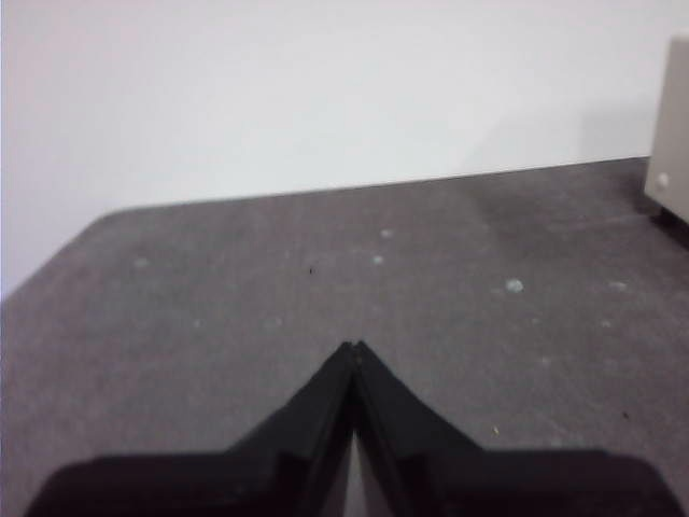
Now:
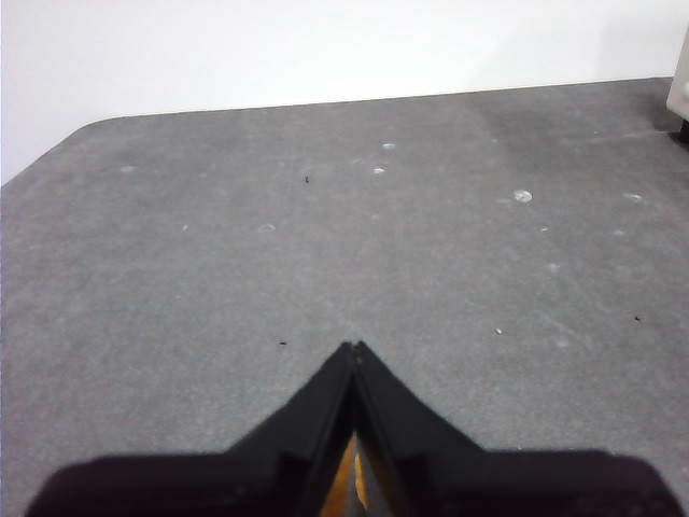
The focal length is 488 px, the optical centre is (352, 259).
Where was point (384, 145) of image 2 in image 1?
[383, 233]
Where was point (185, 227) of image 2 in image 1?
[197, 324]
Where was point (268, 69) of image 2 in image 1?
[273, 161]
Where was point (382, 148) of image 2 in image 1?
[381, 236]
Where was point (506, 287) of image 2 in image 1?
[502, 383]
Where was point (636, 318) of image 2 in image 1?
[625, 415]
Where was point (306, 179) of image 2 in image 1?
[310, 270]
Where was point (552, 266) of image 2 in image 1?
[544, 360]
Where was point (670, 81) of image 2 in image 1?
[648, 161]
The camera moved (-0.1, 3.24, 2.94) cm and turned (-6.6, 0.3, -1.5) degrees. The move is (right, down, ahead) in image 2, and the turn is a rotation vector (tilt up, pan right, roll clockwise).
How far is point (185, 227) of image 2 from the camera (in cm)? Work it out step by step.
Same point in image 1: (197, 324)
Lens distortion: small
Without the rotation = (197, 324) rotated by (6.6, -0.3, 1.5) degrees = (195, 263)
Parallax in y = 263 − 227 = 36 px
Pixels from centre = 263 − 259 = 4 px
Depth = (focal length × move down − pixels from centre × move ahead) / parallax = (488 × 3.24 − 4 × 2.94) / 36 = (1581.12 − 11.76) / 36 = 1569.36 / 36 = 43.6 cm
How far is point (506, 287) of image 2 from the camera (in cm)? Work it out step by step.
Same point in image 1: (502, 383)
Lens distortion: small
Without the rotation = (502, 383) rotated by (6.6, -0.3, 1.5) degrees = (493, 328)
Parallax in y = 328 − 287 = 41 px
Pixels from centre = 328 − 259 = 69 px
Depth = (focal length × move down − pixels from centre × move ahead) / parallax = (488 × 3.24 − 69 × 2.94) / 41 = (1581.12 − 202.86) / 41 = 1378.26 / 41 = 33.6 cm
